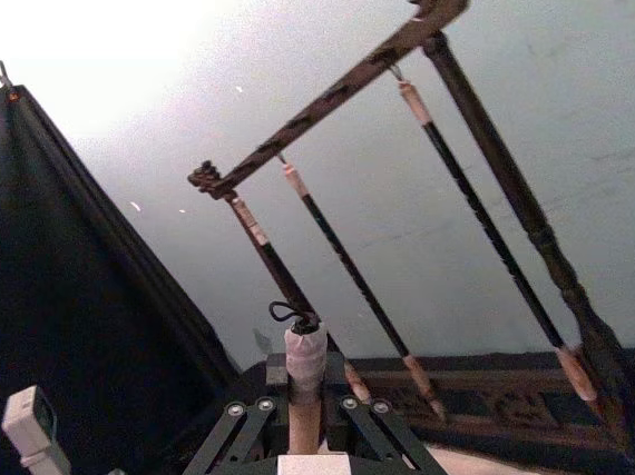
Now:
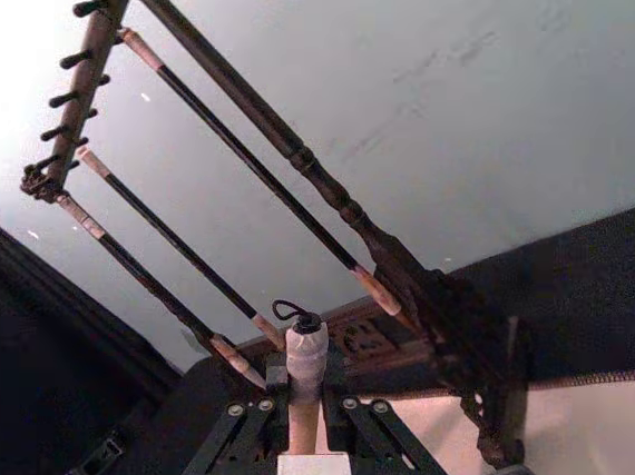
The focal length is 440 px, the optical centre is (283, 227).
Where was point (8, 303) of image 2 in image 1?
[100, 267]
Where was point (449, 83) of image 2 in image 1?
out of view
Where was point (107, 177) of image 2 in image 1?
[305, 197]
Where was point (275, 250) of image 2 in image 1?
[391, 284]
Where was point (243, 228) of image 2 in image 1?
[364, 256]
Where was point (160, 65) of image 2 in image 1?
[429, 121]
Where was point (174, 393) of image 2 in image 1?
[234, 389]
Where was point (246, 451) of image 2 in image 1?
on the gripper
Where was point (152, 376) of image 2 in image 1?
[212, 367]
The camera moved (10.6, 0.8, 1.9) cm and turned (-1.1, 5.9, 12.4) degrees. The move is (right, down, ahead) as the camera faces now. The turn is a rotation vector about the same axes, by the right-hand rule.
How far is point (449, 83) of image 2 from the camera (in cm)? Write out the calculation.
Match in image 1: out of view, so can't triangulate
Estimated depth ≈ 33.4 cm
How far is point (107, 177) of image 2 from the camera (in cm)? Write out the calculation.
Match in image 1: (305, 197)
Lens distortion: small
Without the rotation = (305, 197) rotated by (1.1, -5.9, -12.4) degrees = (252, 189)
Disparity in x = 252 - 107 = 145 px
Pixels from centre = 252 - 283 = -31 px
Depth = (focal length × move right - pixels from centre × move ahead) / disparity = (440 × 10.6 - (-31) × 1.9) / 145 = (4664 - (-58.9)) / 145 = 4722.9 / 145 = 32.6 cm
